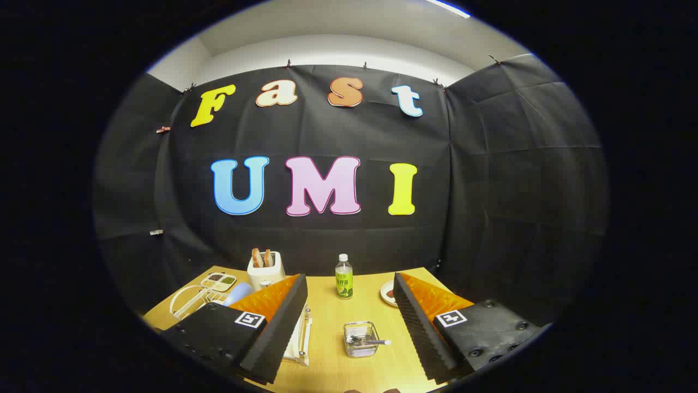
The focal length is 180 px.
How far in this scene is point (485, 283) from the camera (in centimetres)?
69.1

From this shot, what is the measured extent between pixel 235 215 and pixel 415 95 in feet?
4.336

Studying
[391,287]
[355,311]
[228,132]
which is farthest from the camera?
[228,132]

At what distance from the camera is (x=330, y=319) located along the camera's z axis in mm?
460

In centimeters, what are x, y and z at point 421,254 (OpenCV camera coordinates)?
(39.6, 34.2, 96.2)

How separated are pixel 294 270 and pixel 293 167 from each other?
579mm

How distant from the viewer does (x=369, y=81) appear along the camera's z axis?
833mm

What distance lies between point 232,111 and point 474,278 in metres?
1.739

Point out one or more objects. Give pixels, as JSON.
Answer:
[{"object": "small wire-mesh basket", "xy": [360, 339]}, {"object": "light wooden table", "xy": [327, 355]}, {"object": "white wire dish rack", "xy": [192, 300]}]

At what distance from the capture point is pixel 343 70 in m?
0.793

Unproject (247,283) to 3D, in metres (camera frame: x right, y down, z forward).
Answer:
(-0.473, 0.403, 0.618)

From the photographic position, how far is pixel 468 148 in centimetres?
85.2

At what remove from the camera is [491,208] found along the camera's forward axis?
73.7cm

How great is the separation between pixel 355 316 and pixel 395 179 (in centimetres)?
73.8

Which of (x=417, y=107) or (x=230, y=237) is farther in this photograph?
(x=417, y=107)

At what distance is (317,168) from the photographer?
80.5 cm

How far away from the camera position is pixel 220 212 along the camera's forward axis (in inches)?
28.10

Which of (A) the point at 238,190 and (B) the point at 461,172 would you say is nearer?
(A) the point at 238,190
